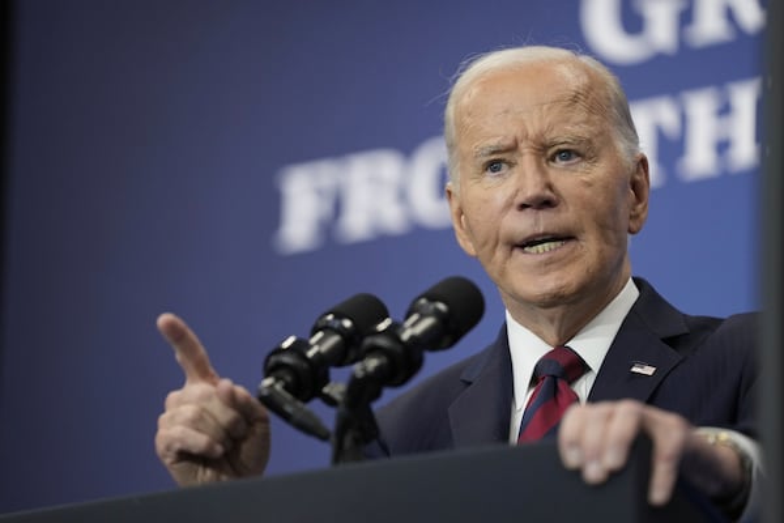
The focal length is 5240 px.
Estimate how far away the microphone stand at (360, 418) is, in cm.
410.9
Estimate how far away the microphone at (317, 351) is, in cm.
420.1
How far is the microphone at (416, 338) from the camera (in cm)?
414.1
